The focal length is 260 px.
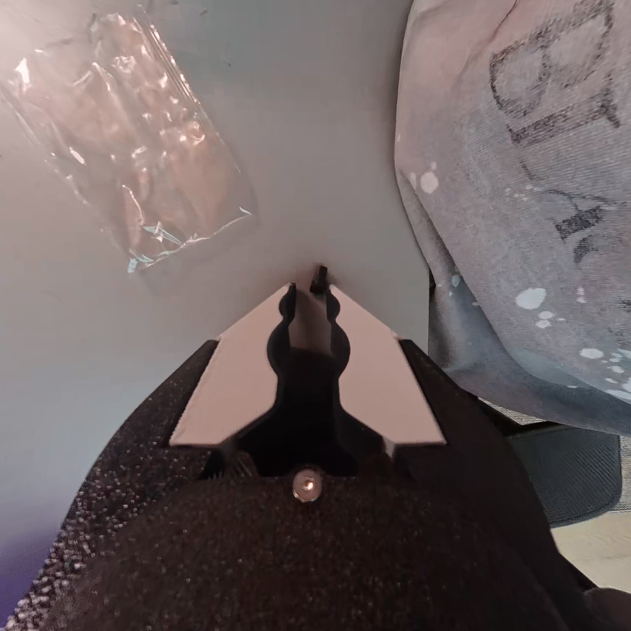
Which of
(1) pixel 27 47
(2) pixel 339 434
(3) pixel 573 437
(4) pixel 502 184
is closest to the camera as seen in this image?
(2) pixel 339 434

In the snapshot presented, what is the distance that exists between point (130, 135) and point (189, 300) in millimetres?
95

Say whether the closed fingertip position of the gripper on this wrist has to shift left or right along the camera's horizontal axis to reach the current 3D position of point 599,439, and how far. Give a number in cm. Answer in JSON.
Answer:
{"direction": "right", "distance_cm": 26.6}

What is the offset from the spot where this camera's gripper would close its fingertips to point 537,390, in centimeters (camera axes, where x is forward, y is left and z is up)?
(2.9, -15.2, -6.6)

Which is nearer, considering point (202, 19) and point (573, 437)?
point (202, 19)

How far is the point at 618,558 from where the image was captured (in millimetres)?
997

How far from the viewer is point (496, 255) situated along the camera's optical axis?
0.12 meters

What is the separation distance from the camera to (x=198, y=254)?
5.94 inches

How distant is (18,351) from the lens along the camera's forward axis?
0.469 ft

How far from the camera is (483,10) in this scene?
107 millimetres

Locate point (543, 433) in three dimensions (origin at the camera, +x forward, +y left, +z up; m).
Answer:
(0.244, -0.210, -0.109)

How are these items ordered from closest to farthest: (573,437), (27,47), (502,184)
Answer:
1. (502,184)
2. (27,47)
3. (573,437)

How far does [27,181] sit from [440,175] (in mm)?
213

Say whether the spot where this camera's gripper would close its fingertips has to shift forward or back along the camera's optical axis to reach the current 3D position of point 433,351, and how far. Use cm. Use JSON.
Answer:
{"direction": "forward", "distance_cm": 2.9}

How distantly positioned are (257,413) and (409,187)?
0.14 metres

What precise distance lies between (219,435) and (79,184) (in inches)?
6.51

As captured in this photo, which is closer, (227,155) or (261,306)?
(261,306)

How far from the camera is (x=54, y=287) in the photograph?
144 millimetres

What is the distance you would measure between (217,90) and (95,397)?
185 mm

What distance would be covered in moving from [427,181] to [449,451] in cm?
12.3

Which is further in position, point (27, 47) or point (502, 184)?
point (27, 47)

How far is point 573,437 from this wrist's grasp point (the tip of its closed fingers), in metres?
0.29

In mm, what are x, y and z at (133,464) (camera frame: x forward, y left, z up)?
(58, 40, -33)

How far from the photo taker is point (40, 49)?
13.9 centimetres

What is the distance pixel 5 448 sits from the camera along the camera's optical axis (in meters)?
0.14

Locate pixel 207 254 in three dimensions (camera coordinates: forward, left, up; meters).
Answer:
(0.151, 0.061, 0.035)

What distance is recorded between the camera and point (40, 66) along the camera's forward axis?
14.0cm
